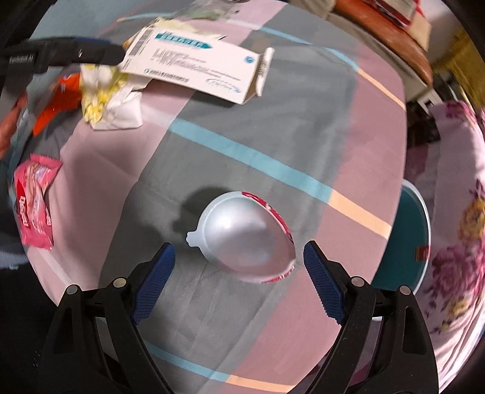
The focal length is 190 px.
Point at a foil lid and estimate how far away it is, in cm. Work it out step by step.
Pixel: (245, 235)
Opposite edges: (228, 269), (271, 207)
Size in pixels = √((271 − 228)² + (269 − 207)²) = 75 px
True size ≈ 5.2 cm
Depth = focal length × true size ÷ size in pixels = 190 × 5.2 ÷ 75 = 13.2 cm
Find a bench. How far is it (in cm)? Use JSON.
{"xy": [302, 127], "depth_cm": 16.2}
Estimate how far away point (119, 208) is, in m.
0.143
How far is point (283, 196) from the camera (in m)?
0.151
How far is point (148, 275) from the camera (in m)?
0.075
